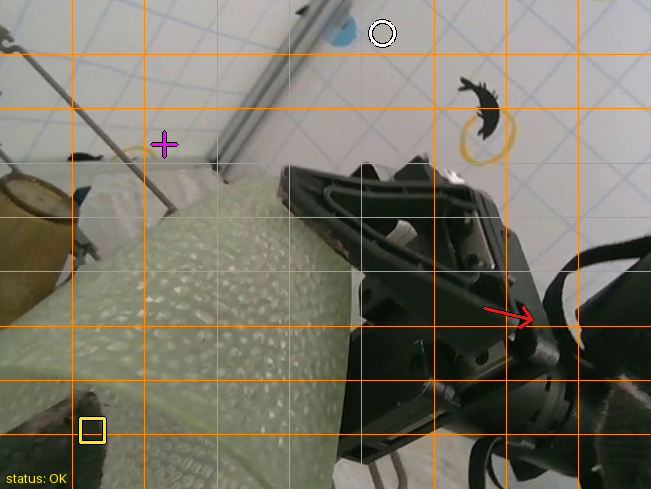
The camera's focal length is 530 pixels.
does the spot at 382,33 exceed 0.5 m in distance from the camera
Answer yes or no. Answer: Yes
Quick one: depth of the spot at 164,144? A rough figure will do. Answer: 0.75 m
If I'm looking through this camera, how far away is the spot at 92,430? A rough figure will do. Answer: 0.09 m
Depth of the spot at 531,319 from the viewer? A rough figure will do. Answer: 0.17 m
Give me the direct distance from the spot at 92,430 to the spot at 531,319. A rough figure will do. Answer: 0.13 m
